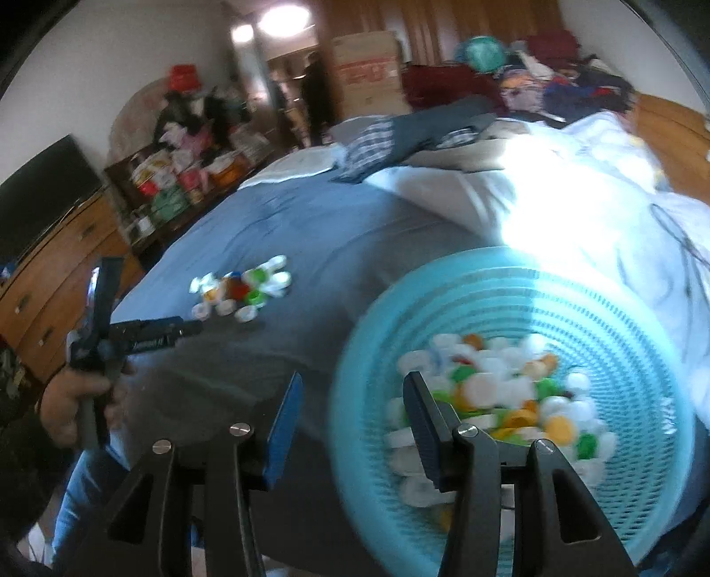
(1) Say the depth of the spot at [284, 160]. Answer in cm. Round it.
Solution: About 114 cm.
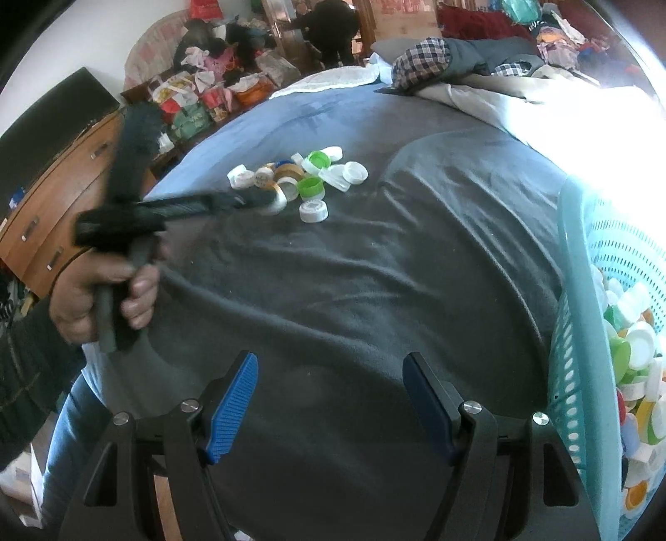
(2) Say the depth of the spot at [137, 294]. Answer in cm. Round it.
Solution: About 17 cm.
